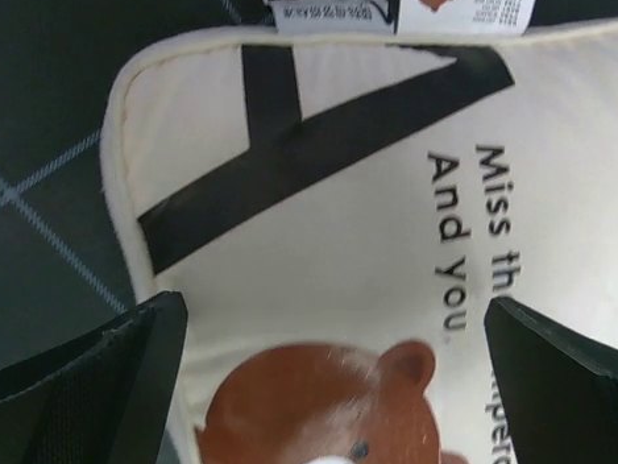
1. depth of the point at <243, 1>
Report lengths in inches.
I'd say 8.1 inches.
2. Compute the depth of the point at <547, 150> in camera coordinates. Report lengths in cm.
Approximately 16.9 centimetres.
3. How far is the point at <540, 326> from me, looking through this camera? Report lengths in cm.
It's about 11.2 centimetres away.
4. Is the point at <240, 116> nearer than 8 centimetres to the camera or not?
No.
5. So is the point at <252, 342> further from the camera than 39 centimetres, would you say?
No.
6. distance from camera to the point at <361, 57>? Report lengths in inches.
I'd say 6.5 inches.
